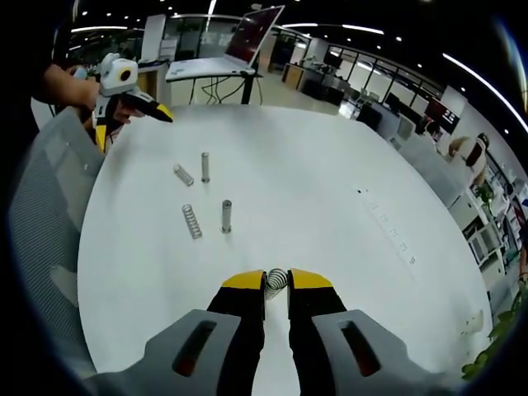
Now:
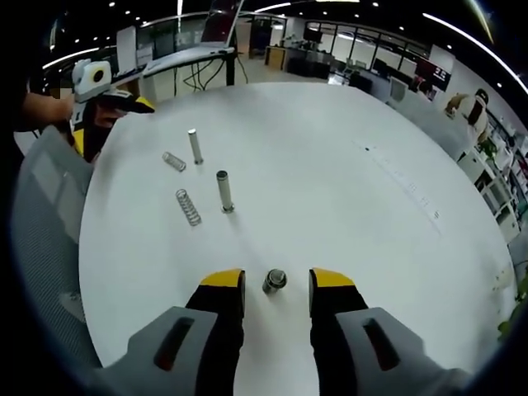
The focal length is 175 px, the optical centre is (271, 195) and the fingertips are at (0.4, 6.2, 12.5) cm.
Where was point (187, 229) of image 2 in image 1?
[188, 241]
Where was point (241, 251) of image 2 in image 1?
[234, 267]
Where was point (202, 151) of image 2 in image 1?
[210, 170]
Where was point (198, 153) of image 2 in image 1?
[206, 173]
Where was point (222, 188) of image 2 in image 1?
[225, 214]
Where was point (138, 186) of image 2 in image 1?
[146, 190]
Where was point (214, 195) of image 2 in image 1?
[215, 215]
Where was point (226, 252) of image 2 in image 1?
[220, 266]
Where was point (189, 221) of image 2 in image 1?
[192, 234]
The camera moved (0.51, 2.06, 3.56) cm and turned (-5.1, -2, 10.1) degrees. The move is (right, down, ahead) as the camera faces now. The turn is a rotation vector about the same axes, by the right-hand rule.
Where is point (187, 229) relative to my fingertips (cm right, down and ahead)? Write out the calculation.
In image 1: (188, 241)
Lens distortion: too large to triangulate
Estimated depth ≈ 18.7 cm
Right of the camera ≈ -9.9 cm
Down from the camera ≈ 4.0 cm
From the fingertips = (right, down, depth) - fingertips = (-9.9, 4.0, 18.7) - (0.4, 6.2, 12.5) = (-10.3, -2.2, 6.2) cm
Between the fingers? no
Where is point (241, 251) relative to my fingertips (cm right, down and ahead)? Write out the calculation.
In image 1: (234, 267)
Lens distortion: too large to triangulate
Estimated depth ≈ 17.9 cm
Right of the camera ≈ -3.2 cm
Down from the camera ≈ 6.0 cm
From the fingertips = (right, down, depth) - fingertips = (-3.2, 6.0, 17.9) - (0.4, 6.2, 12.5) = (-3.6, -0.2, 5.4) cm
Between the fingers? no
